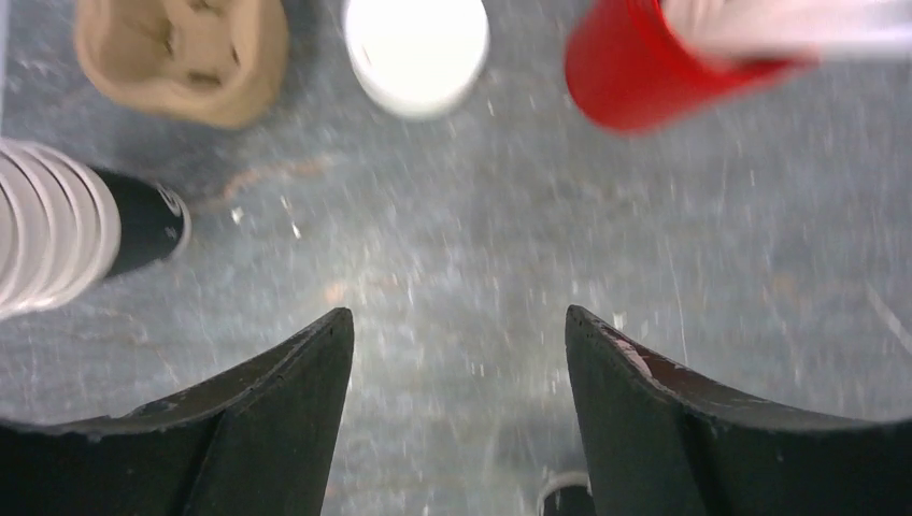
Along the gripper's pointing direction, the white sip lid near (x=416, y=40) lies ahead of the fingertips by 22.3 cm.
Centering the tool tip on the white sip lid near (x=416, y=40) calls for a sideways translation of 2.7 cm left.
